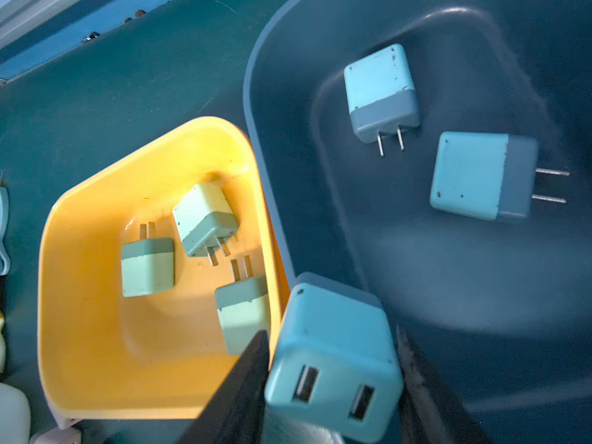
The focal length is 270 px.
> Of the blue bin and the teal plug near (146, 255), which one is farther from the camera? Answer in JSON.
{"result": "teal plug"}
